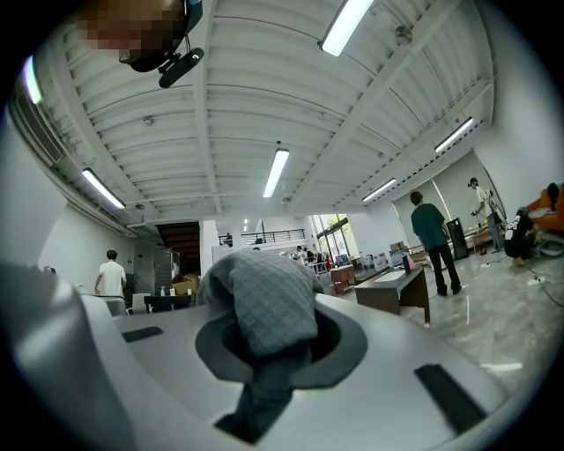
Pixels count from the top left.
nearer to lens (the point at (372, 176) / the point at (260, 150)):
the point at (260, 150)
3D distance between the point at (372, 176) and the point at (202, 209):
4.68 m
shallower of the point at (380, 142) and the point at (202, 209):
the point at (380, 142)
